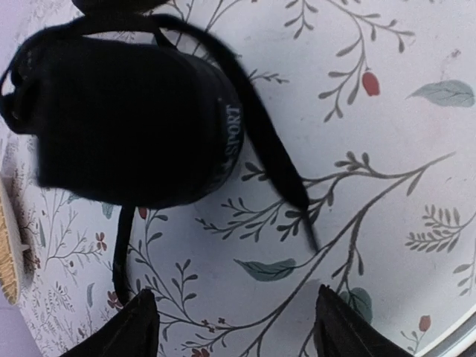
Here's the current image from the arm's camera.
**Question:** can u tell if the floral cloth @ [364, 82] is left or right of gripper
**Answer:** Right for the floral cloth @ [364, 82].

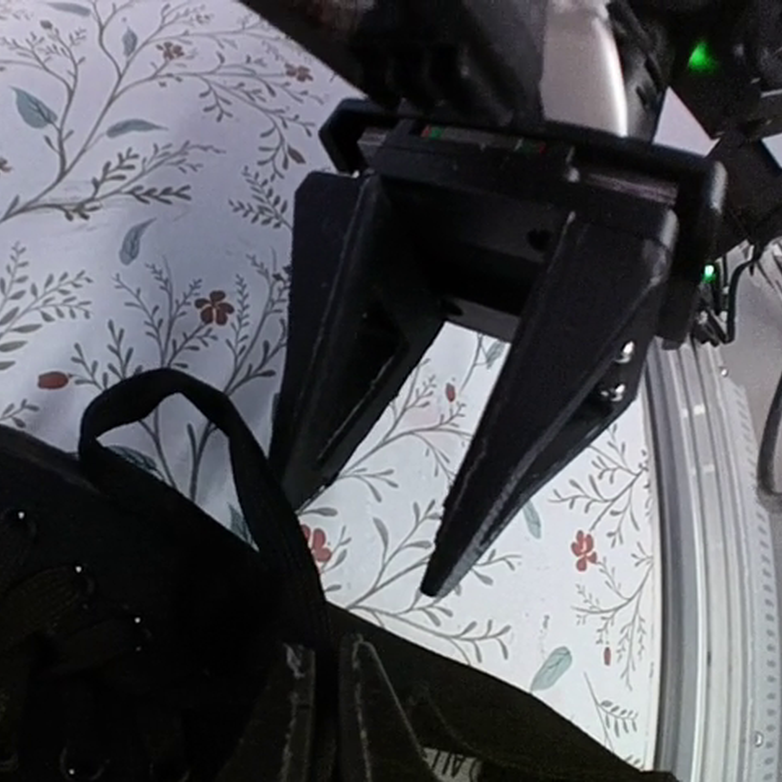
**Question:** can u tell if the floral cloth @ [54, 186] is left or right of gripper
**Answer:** Left for the floral cloth @ [54, 186].

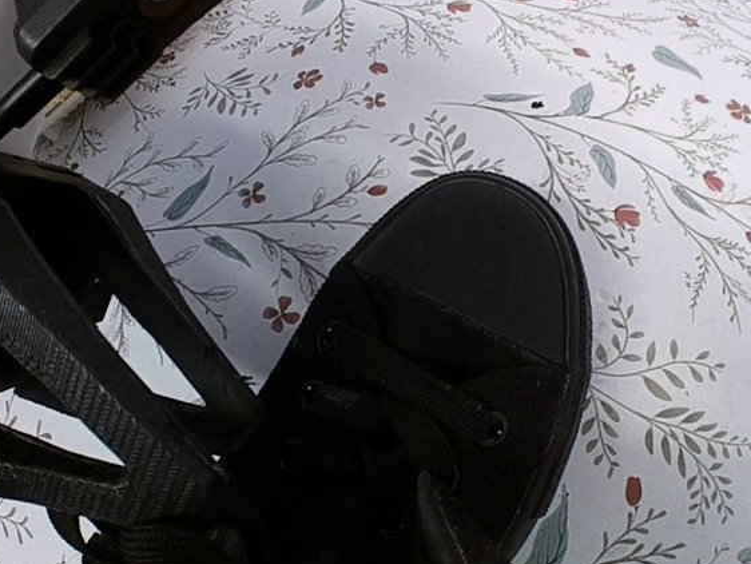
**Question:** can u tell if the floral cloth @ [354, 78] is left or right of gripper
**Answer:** Right for the floral cloth @ [354, 78].

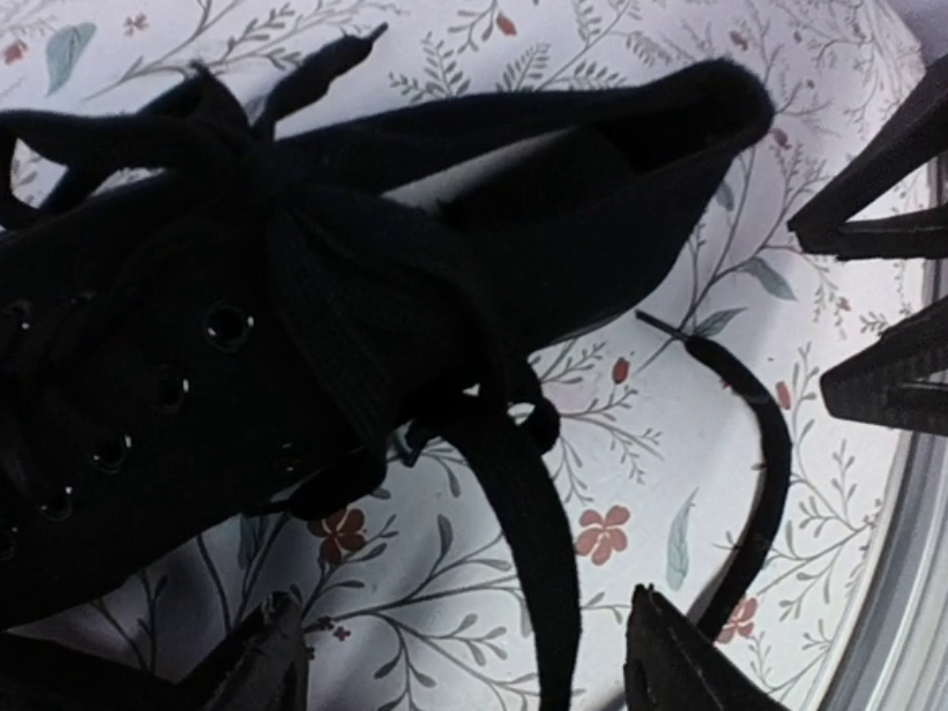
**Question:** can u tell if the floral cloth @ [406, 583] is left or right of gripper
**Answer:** Left for the floral cloth @ [406, 583].

